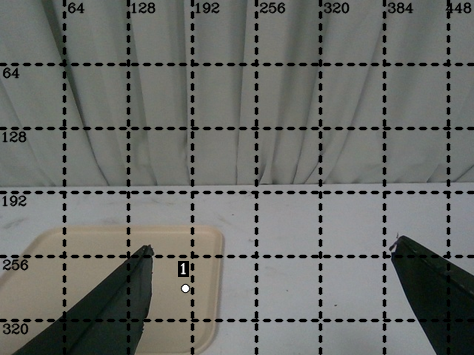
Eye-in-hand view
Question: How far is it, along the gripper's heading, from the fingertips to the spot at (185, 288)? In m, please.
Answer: 0.200

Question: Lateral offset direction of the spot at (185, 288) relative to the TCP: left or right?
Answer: left

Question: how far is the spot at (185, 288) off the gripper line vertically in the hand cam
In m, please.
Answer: 0.261 down

